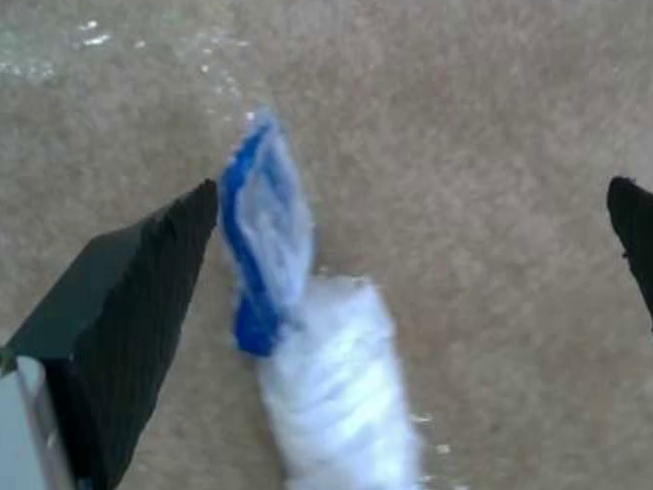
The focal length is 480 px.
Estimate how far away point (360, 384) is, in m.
0.199
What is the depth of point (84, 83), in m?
0.266
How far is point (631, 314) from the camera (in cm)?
29.5
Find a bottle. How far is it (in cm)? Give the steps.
Location: (316, 349)
Opposite edges: (237, 343), (383, 296)
Size in pixels = √((383 - 237)² + (343 - 296)²) = 153 px
Actual size ≈ 6.6 cm
Distance from the camera = focal length × actual size / size in pixels = 480 × 6.6 / 153 = 20.7 cm
